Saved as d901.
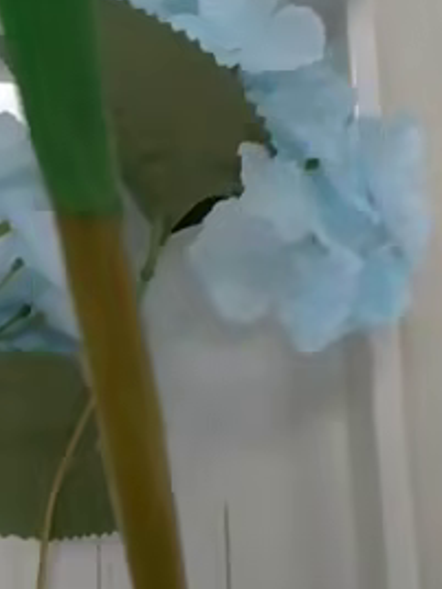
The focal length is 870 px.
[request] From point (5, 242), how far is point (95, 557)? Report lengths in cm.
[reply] ~13.4 cm
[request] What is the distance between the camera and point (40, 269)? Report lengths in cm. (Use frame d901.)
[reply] ~30.1 cm
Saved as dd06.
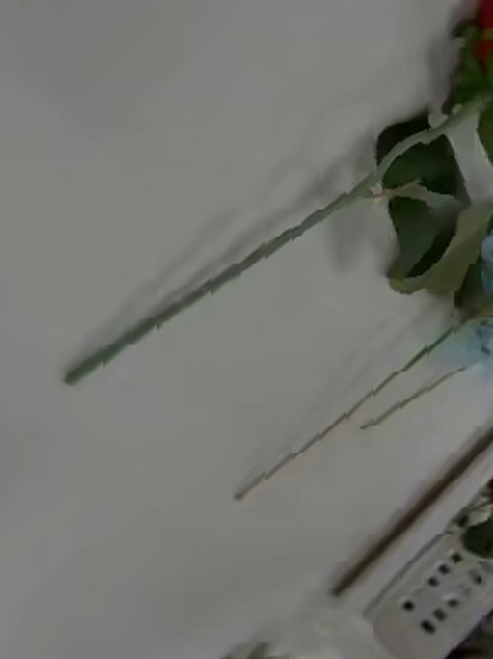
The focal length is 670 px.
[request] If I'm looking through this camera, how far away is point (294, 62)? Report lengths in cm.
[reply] ~27.8 cm
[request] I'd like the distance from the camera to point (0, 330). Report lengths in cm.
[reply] ~26.6 cm
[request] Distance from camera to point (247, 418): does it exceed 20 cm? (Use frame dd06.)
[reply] yes
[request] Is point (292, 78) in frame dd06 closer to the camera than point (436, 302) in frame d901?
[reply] yes
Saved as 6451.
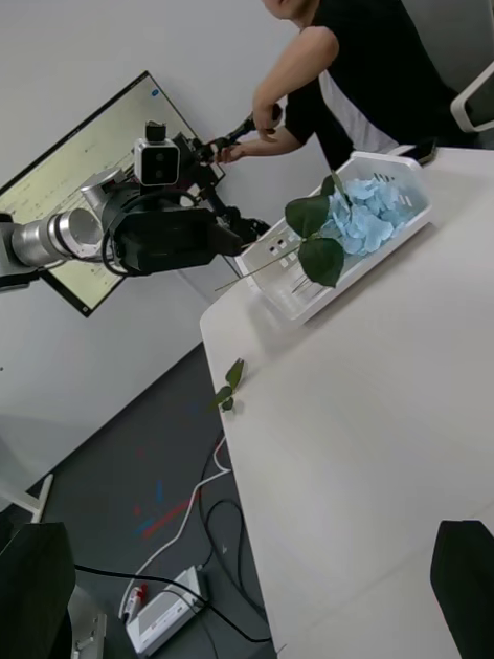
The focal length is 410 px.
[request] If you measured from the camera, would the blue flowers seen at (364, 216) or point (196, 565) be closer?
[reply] the blue flowers seen at (364, 216)
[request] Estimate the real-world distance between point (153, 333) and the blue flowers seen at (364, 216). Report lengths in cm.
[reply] ~214.7 cm
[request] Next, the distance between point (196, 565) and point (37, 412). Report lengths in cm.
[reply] ~173.4 cm
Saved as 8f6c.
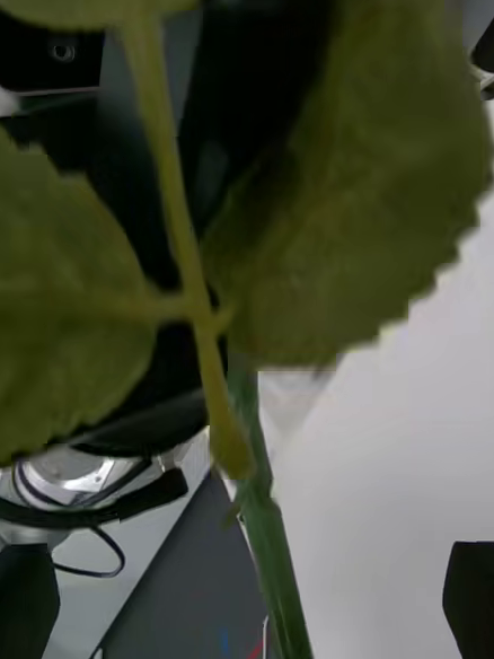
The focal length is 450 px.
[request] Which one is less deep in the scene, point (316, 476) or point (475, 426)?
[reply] point (475, 426)
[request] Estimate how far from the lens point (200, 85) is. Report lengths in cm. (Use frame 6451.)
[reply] ~216.9 cm
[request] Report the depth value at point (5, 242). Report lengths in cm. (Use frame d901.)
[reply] ~30.7 cm
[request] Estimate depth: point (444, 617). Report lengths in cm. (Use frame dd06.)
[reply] ~97.3 cm
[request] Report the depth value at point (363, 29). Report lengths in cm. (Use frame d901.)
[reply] ~36.0 cm
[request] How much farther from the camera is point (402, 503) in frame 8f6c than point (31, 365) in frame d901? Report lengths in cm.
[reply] 8.8 cm
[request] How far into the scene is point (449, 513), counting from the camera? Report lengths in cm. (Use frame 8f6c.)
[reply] ~36.6 cm
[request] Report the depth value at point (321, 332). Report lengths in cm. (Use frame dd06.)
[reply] ~42.7 cm
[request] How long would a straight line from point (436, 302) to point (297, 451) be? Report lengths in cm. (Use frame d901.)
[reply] ~9.3 cm
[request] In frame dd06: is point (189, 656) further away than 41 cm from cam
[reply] yes
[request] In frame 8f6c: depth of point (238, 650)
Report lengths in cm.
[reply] ~162.6 cm
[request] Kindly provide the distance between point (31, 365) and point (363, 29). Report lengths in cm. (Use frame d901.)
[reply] ~19.5 cm
